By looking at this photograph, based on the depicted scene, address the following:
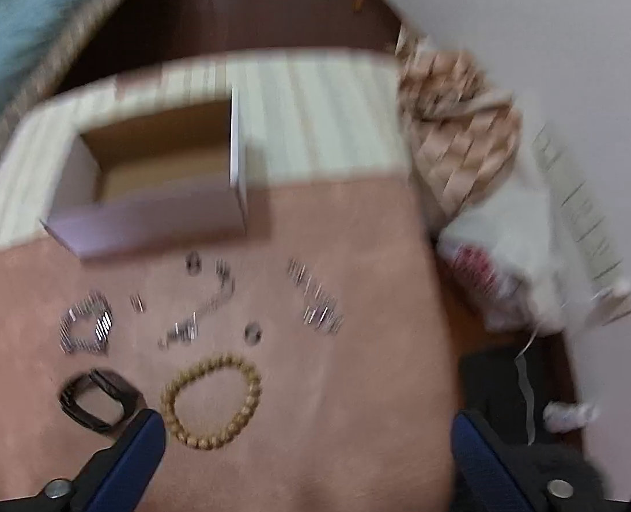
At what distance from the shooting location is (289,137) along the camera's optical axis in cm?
36.8

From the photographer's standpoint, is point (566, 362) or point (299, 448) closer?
point (299, 448)

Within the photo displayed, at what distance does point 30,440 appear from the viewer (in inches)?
8.44

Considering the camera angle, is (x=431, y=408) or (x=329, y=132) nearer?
(x=431, y=408)

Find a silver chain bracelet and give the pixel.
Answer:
(84, 324)

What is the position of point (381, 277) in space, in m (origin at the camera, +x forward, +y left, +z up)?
(0.297, -0.056, -0.017)

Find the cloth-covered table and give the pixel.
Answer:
[368,371]

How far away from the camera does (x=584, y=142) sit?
54.1 centimetres

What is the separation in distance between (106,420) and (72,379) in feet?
0.161

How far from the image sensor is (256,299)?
284 mm

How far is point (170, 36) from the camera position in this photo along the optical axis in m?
1.309

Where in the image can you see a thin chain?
[183,332]

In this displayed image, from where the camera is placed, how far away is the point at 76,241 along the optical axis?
274 mm

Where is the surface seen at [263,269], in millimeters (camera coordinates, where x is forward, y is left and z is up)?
(296, 43, -11)

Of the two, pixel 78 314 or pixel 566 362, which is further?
pixel 566 362

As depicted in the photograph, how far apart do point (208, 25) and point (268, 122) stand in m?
1.408

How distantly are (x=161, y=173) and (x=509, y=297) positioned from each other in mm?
614

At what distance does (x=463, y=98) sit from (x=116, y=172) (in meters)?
0.732

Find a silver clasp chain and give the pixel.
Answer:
[316,296]

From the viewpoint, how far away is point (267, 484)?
0.218m

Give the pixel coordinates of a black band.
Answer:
(98, 399)

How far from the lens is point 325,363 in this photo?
262 millimetres

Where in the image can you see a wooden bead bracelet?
[212,402]
